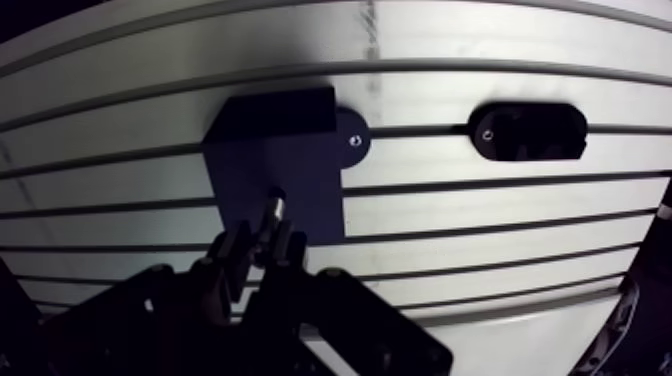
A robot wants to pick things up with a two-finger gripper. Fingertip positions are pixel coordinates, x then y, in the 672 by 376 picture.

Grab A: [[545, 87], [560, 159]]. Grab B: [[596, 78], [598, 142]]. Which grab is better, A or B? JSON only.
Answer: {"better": "A", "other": "misses"}

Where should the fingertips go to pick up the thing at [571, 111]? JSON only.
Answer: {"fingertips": [[529, 89], [536, 164]]}

